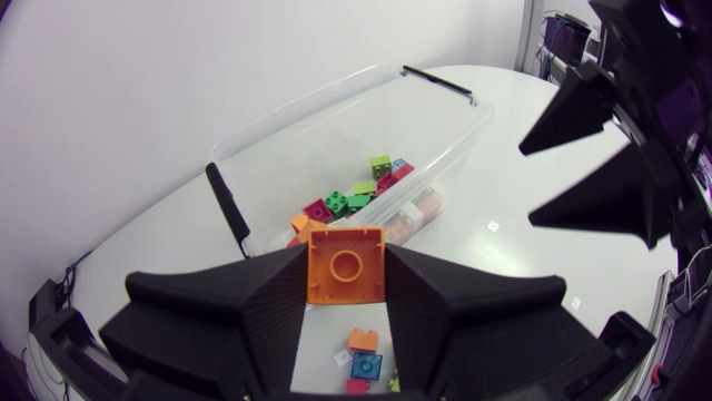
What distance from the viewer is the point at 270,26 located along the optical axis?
41.8 centimetres

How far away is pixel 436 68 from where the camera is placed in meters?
0.715

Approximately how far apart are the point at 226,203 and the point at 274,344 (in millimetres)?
152

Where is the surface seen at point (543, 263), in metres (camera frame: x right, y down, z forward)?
(0.293, 0.121, 0.274)

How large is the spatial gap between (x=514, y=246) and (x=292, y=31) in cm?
56.4

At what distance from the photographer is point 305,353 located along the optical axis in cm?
25.2

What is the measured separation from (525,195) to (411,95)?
0.268m

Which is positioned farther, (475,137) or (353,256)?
(475,137)

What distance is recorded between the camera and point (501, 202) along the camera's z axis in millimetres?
359

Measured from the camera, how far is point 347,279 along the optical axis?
0.319ft

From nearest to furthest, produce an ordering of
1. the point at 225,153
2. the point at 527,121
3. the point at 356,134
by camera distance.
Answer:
1. the point at 225,153
2. the point at 356,134
3. the point at 527,121

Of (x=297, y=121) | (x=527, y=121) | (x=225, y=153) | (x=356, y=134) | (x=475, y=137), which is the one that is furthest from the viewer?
(x=527, y=121)

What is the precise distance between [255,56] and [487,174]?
0.499 m

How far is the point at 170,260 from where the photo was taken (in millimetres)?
356

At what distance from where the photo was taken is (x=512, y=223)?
0.330m

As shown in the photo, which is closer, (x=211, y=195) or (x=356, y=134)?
(x=356, y=134)

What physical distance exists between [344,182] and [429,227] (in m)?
0.150

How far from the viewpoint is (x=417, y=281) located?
0.062m

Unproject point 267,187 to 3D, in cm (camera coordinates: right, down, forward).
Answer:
(-9.9, 0.8, 31.1)

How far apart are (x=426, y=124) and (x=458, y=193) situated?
0.133m

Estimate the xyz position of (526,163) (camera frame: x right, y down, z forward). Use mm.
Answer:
(361, -37, 408)

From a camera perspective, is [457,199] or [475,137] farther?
[457,199]

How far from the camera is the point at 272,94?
20.26 inches
